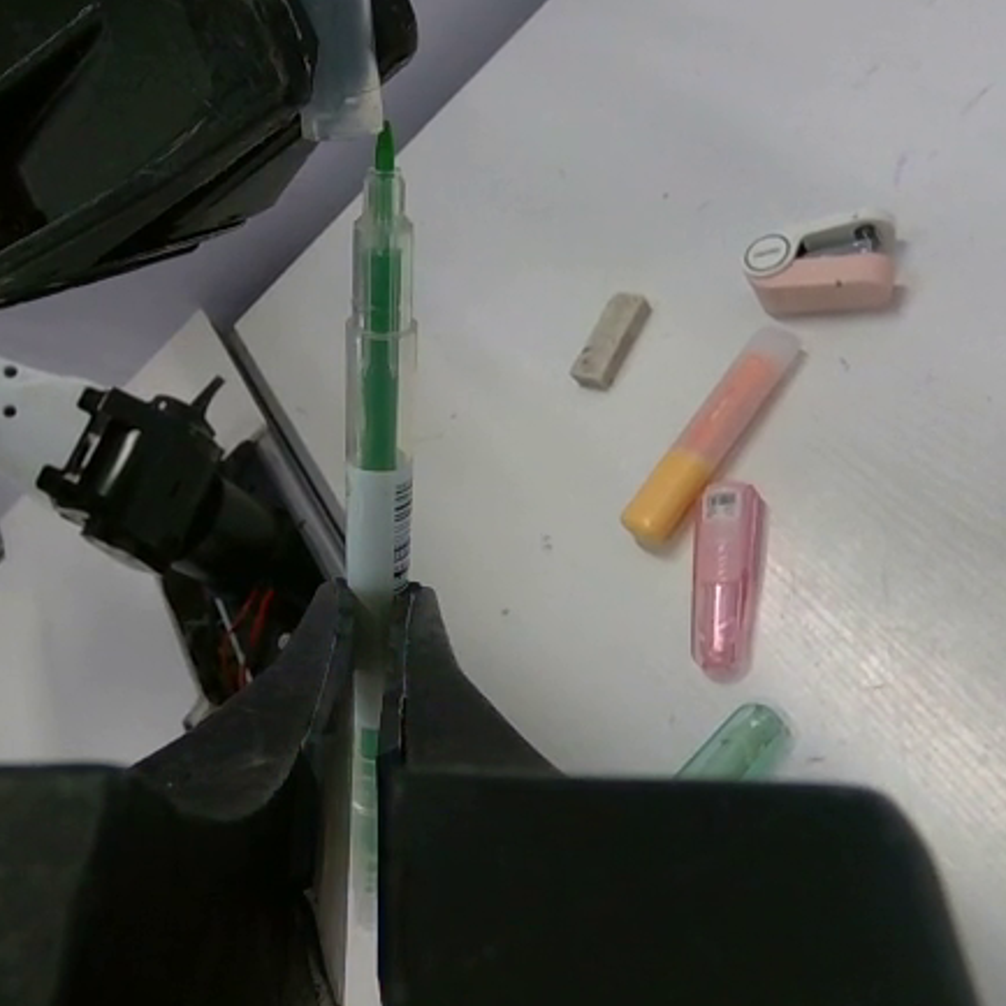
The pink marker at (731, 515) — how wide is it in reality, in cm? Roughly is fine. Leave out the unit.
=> 3
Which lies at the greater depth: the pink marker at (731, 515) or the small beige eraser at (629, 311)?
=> small beige eraser
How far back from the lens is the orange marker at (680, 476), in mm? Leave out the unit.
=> 412
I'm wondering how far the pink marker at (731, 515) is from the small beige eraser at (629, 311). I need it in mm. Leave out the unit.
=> 144
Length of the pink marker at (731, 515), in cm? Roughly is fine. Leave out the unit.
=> 8
